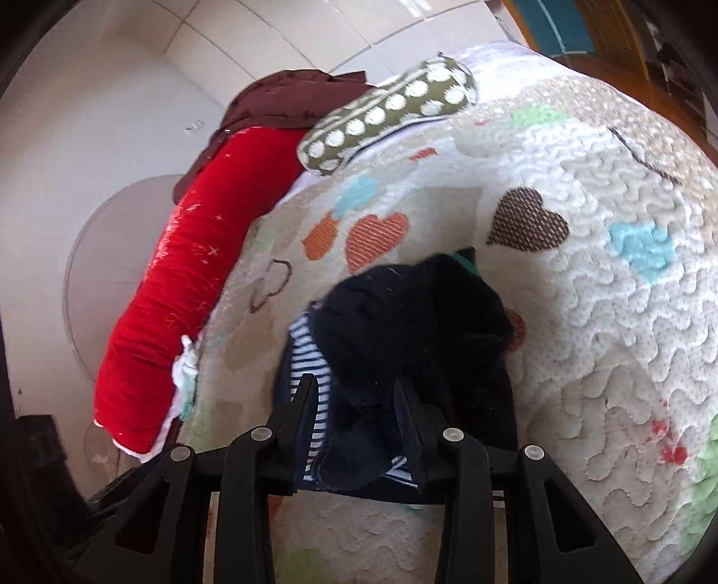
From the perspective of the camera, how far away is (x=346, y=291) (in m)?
0.159

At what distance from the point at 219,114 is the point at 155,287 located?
220.9cm

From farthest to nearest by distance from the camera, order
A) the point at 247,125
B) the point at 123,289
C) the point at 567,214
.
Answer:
the point at 123,289 → the point at 247,125 → the point at 567,214

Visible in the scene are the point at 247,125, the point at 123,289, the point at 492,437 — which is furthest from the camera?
the point at 123,289

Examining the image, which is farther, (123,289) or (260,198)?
(123,289)

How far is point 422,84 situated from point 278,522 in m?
0.625

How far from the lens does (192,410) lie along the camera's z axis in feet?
1.298

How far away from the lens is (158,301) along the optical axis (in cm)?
48.9

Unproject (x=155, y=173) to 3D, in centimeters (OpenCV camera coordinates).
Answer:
(-133.4, -90.9, 132.9)

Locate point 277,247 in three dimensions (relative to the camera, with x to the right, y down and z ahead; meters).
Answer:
(-0.150, -0.121, 0.516)

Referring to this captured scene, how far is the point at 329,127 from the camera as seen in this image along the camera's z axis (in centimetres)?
49.8

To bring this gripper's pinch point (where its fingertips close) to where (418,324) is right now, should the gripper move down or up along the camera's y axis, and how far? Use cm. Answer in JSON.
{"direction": "up", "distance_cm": 3.0}

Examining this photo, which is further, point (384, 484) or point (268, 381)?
point (268, 381)

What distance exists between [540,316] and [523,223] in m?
0.089

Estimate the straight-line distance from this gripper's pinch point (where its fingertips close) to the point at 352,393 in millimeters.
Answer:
5

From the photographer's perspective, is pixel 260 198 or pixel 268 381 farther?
pixel 260 198

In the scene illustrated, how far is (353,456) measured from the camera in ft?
0.393

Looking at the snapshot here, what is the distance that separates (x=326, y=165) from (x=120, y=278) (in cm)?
136.8

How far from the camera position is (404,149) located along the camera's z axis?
0.406m

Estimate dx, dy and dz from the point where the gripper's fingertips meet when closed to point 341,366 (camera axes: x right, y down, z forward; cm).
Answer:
(-0.8, -0.7, 0.9)

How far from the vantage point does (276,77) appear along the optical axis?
755mm

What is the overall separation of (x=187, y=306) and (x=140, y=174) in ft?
4.991

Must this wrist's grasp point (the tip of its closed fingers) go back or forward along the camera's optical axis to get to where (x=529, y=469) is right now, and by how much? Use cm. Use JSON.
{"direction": "back", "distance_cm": 7.3}

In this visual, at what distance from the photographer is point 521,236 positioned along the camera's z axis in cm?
18.9

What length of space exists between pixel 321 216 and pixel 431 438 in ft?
1.424

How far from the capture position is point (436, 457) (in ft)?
0.225

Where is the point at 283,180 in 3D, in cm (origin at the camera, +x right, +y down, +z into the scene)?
(-20.5, -37.4, 72.2)
